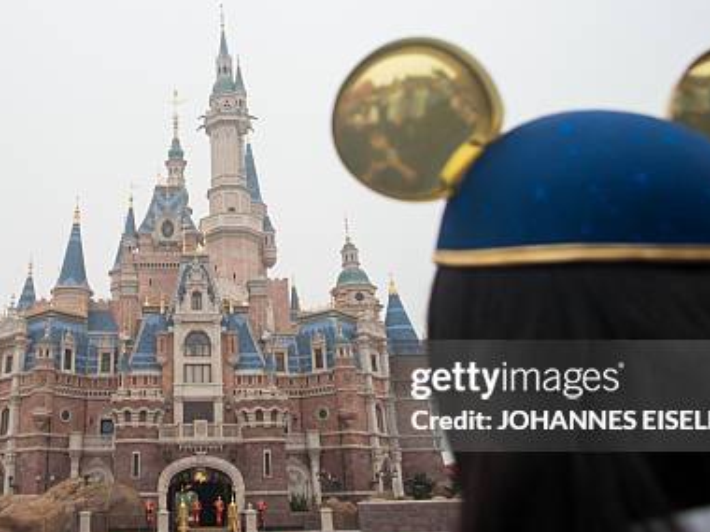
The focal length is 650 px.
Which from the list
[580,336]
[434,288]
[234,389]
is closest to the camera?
[580,336]

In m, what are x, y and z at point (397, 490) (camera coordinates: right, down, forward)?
(2.13, 11.66, 34.09)

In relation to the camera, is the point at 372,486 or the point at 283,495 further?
the point at 372,486

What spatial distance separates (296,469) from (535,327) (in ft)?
108

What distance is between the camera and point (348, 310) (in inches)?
1540

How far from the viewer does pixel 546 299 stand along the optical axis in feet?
4.12

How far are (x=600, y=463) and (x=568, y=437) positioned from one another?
82 millimetres

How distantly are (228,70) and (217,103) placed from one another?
3.80 metres

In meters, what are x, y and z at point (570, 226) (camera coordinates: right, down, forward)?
(0.40, -0.07, 1.26)

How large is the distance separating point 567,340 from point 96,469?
33.5 m

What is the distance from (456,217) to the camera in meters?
1.41

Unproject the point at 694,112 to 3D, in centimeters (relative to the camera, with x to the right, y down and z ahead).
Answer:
(83, -38, 171)

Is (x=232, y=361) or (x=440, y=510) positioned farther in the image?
(x=232, y=361)

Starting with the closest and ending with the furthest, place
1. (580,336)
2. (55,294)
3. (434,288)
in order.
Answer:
(580,336)
(434,288)
(55,294)

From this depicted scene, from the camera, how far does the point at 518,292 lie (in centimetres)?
128

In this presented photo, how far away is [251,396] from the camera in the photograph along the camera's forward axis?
29241 mm

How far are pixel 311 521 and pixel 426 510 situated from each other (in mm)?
5696

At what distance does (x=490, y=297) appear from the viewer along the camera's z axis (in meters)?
1.31

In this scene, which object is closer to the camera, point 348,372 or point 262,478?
point 262,478

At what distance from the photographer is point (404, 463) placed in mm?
36483

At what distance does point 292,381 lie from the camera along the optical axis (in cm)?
3540

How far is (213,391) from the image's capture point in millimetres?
29122

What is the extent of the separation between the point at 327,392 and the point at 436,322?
110 feet
